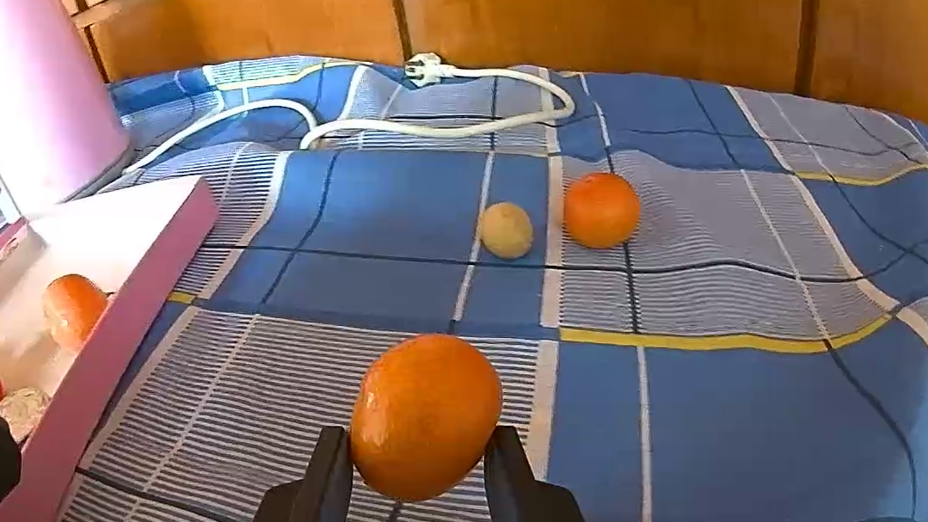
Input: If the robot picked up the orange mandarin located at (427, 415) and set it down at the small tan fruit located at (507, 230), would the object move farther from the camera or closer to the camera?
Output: farther
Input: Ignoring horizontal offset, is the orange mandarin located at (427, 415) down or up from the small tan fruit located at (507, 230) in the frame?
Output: down
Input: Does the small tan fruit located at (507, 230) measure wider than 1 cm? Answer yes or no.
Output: Yes
